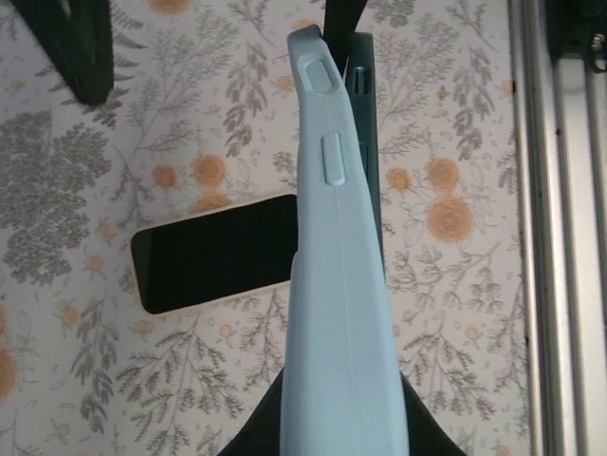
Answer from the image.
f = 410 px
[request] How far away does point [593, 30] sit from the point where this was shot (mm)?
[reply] roughly 344 millimeters
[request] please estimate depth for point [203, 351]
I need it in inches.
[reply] roughly 13.4 inches
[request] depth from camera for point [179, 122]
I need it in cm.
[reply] roughly 37.1 centimeters
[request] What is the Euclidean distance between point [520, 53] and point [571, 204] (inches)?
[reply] roughly 5.7 inches
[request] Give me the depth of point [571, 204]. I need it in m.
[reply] roughly 0.338 meters
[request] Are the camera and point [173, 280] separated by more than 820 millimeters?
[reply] no
